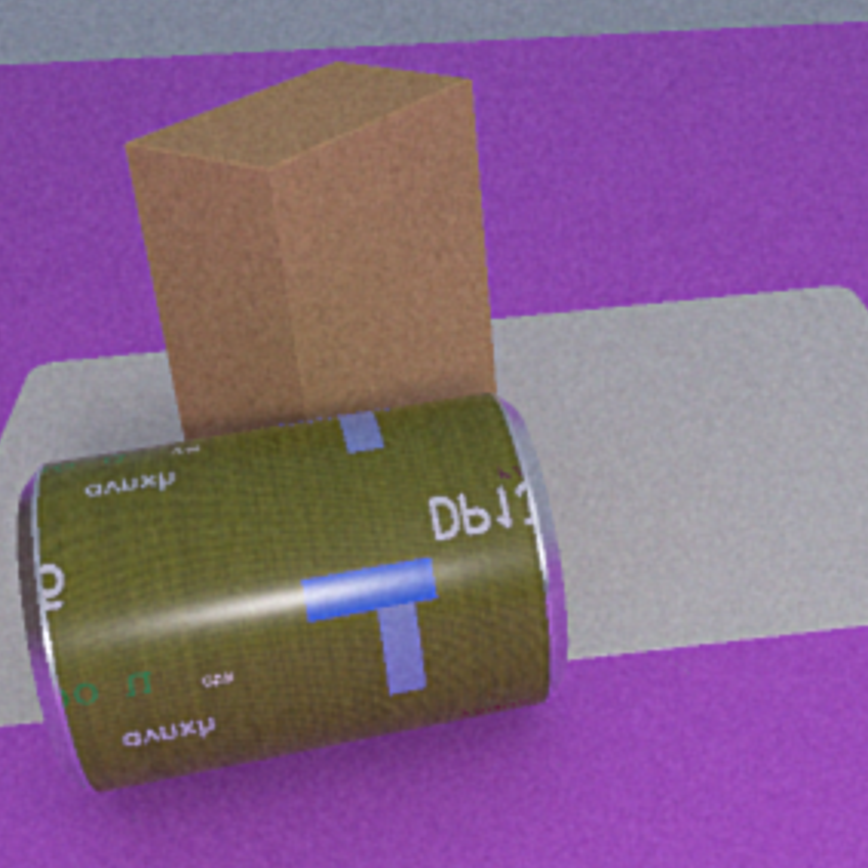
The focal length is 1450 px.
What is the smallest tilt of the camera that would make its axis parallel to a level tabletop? 29 deg
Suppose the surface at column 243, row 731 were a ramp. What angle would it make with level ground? 73 deg
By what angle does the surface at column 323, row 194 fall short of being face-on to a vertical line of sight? 90 deg
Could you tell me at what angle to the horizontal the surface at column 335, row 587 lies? 59 deg
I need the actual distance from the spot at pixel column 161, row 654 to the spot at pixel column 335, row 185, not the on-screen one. 4.9 inches
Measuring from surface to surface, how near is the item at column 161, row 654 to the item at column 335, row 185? 0.3 inches
